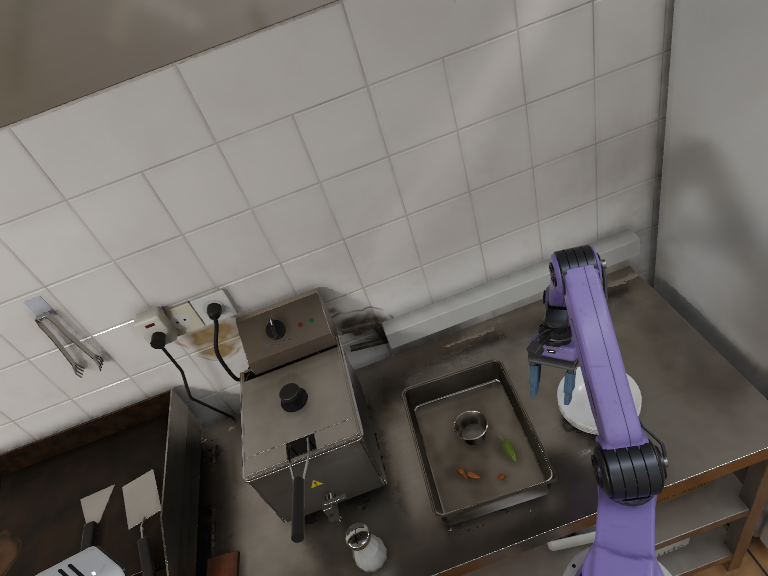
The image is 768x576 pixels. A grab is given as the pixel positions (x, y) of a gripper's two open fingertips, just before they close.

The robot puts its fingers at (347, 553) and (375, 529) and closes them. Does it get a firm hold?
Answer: Yes

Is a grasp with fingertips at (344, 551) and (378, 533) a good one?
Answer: Yes

